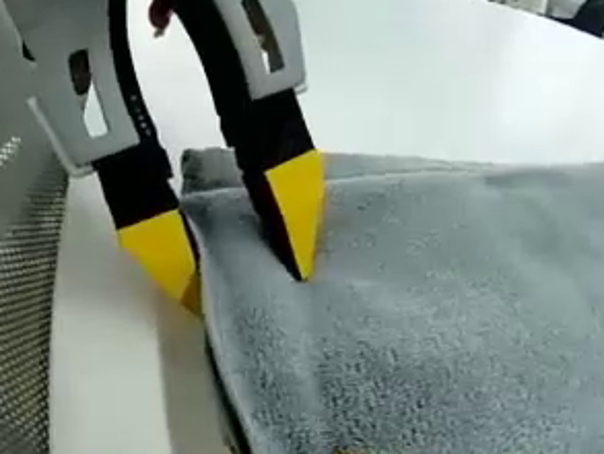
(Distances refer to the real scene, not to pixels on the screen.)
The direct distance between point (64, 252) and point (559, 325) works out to 21 centimetres.
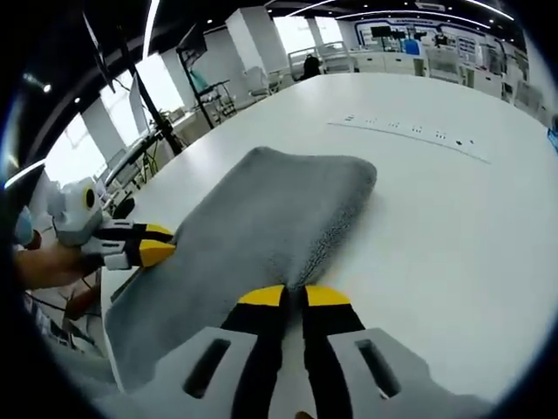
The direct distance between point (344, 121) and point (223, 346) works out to 34 centimetres.
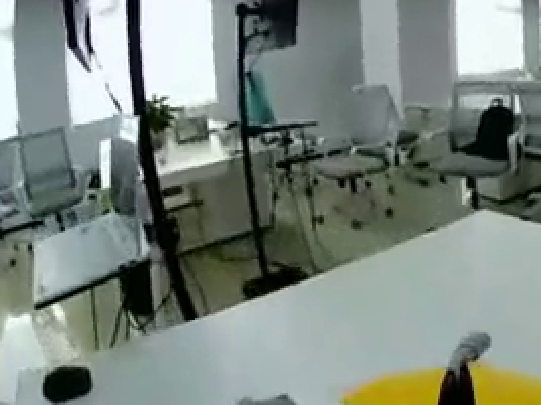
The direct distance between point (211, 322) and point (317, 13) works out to 484 centimetres.
